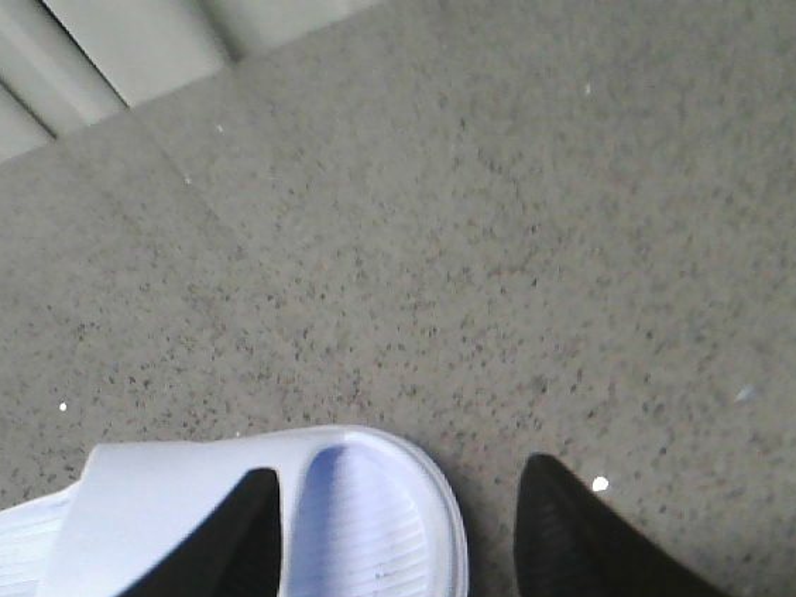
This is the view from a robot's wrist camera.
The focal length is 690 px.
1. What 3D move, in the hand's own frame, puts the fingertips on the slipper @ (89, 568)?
left 93 millimeters, then down 71 millimeters, then forward 72 millimeters
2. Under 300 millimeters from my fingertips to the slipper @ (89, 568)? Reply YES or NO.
YES
